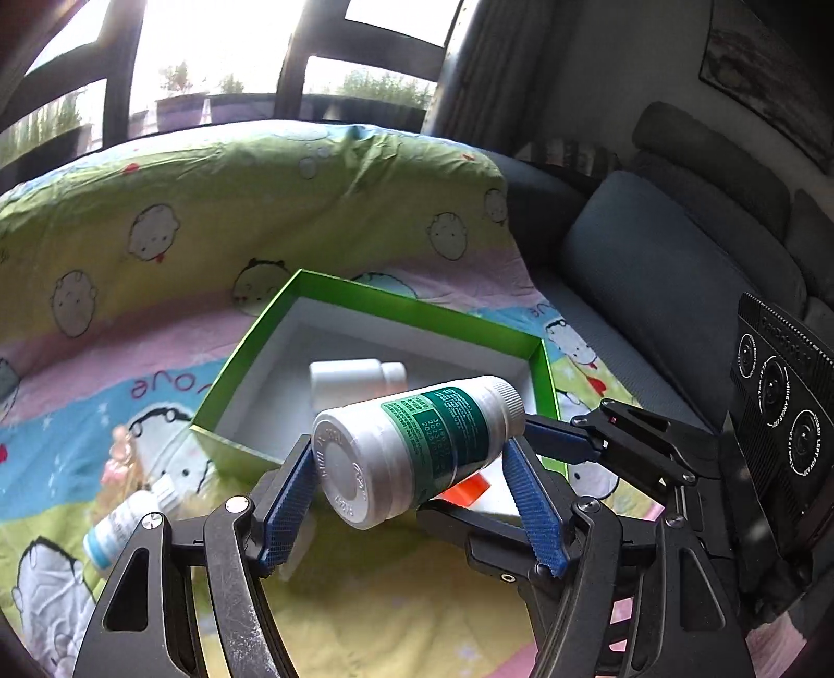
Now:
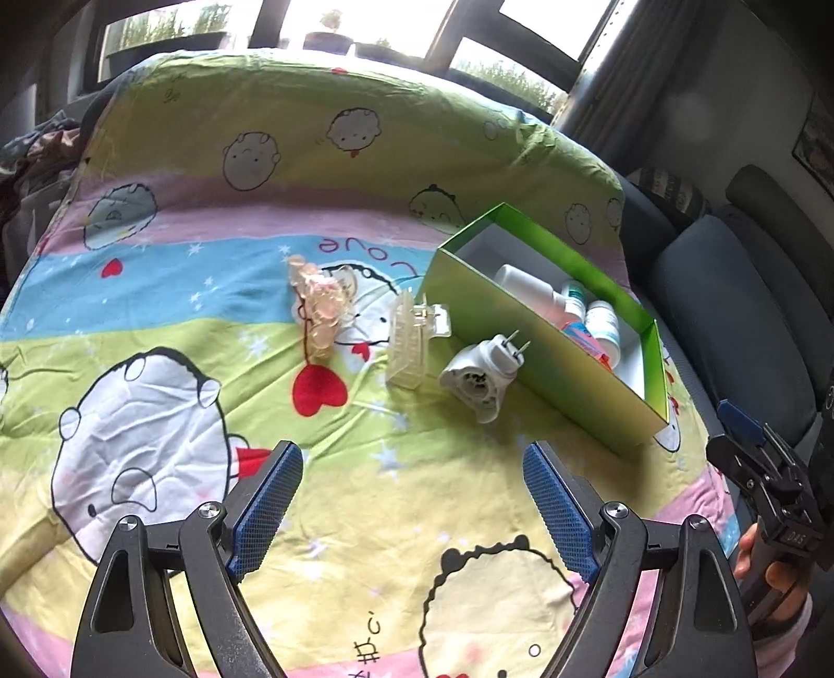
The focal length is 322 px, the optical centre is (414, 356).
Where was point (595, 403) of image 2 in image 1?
hidden
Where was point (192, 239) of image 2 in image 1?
[44, 410]
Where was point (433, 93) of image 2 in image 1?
[232, 150]
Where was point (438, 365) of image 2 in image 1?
hidden
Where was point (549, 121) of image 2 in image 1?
[426, 119]
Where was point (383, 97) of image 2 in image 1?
[175, 182]
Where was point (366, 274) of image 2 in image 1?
[170, 417]
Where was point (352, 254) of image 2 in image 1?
[158, 394]
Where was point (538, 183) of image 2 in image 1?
[382, 207]
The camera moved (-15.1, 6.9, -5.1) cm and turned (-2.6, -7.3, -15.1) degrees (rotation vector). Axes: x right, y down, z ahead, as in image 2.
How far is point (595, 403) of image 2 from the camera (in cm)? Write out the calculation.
In image 1: hidden, so can't triangulate
Depth ≈ 26.2 cm
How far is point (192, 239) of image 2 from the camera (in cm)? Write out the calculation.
In image 1: (44, 410)
Lens distortion: too large to triangulate
Depth ≈ 26.2 cm
